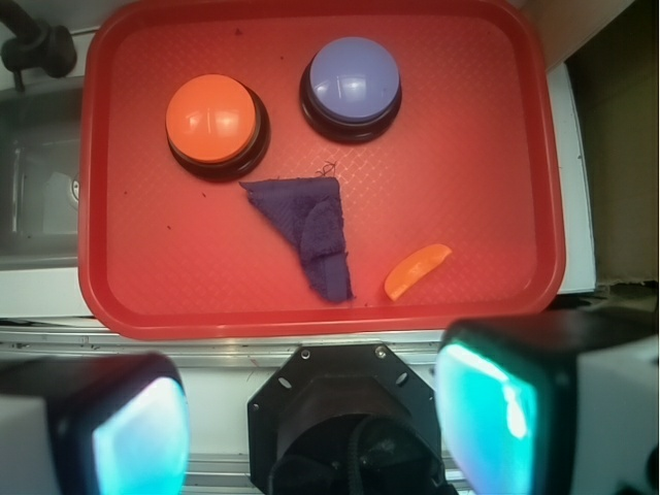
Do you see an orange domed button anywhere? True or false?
True
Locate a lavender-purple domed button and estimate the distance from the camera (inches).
(351, 80), 10 inches
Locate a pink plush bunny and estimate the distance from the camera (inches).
Not in view
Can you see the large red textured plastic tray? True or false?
True
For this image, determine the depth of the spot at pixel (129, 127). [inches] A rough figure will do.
11 inches
